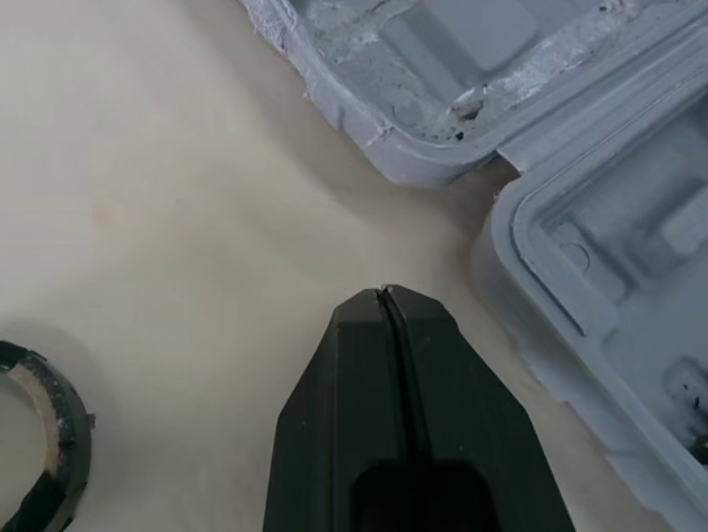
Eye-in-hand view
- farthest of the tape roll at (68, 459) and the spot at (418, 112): the spot at (418, 112)
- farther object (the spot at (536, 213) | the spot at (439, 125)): the spot at (439, 125)
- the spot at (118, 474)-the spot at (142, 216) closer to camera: the spot at (118, 474)
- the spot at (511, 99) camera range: 5 inches
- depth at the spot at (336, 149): 5 inches
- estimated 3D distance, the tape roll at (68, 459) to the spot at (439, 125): 4 inches
